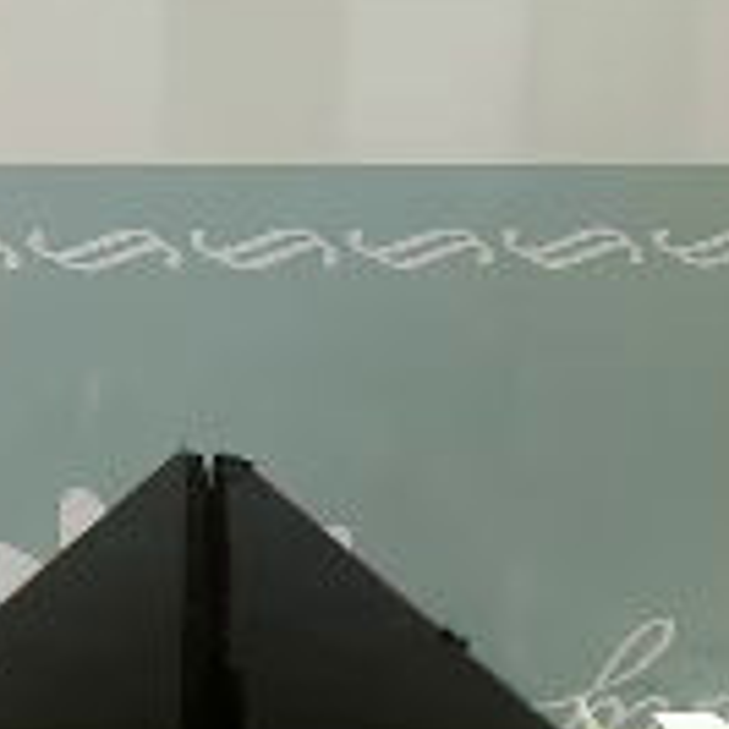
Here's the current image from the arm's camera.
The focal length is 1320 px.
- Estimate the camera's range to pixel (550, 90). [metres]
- ~0.293 m
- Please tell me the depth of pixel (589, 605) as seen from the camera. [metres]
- ~0.329 m
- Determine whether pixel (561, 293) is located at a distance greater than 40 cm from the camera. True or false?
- false
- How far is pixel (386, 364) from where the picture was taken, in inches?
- ~12.0 in
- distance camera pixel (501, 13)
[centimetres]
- ~28.7 cm
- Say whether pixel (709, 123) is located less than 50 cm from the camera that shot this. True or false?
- true
